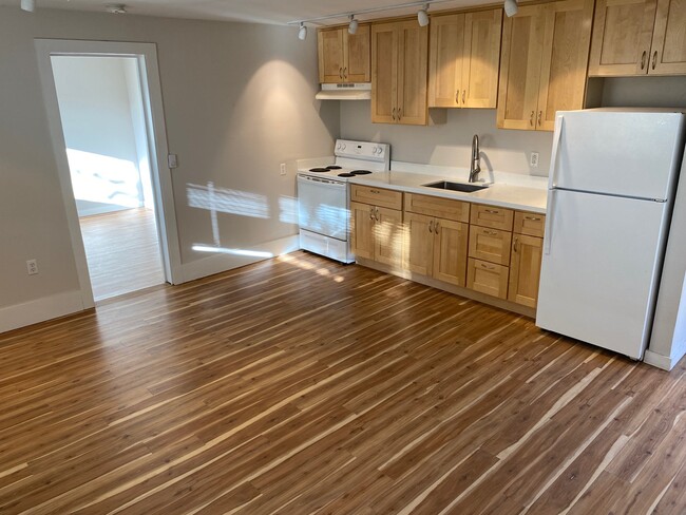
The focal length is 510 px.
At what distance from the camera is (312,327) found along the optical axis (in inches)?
157

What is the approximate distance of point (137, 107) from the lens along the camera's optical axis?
7.50 meters

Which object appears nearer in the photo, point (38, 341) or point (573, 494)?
point (573, 494)

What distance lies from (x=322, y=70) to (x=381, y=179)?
1.47m

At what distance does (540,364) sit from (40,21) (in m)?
4.27

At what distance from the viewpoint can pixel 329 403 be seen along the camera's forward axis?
3.01m

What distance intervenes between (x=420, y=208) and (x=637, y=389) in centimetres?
217

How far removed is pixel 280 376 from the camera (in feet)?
10.8

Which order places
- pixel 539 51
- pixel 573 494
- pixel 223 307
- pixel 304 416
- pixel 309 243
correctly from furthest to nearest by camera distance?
pixel 309 243 → pixel 223 307 → pixel 539 51 → pixel 304 416 → pixel 573 494

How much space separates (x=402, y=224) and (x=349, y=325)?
1209 mm

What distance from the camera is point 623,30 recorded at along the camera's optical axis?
330 cm

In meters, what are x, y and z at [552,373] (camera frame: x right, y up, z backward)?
(1.35, -0.74, -3.29)

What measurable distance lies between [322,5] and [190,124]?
1634 millimetres

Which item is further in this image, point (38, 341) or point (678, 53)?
point (38, 341)

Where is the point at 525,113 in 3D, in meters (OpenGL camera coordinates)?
(1.40, 1.10, -3.92)

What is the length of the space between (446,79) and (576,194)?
1.63m

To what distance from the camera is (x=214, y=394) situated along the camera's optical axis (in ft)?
10.2

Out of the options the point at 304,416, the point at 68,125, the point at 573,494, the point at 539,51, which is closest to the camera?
the point at 573,494

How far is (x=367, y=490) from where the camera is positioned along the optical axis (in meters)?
2.35

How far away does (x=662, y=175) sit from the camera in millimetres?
2990

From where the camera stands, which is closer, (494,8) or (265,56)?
(494,8)

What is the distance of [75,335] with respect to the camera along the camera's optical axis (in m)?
3.89

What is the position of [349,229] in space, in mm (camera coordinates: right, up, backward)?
(70, 284, -5203)
